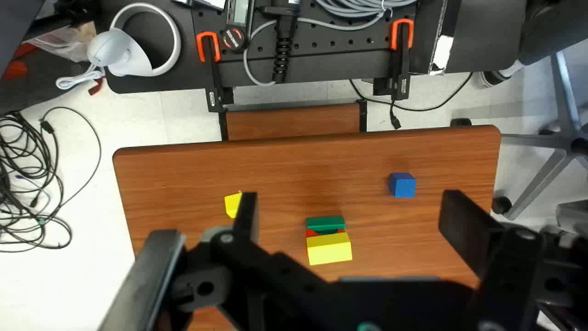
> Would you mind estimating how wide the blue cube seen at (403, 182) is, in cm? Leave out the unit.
3.9
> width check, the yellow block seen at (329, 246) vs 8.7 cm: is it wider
No.
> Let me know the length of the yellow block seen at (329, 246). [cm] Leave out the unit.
6.3
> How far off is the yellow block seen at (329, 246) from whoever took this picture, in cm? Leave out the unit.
48.7
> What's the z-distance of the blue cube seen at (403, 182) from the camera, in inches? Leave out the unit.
19.8
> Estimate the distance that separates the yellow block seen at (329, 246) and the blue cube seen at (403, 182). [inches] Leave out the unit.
5.7
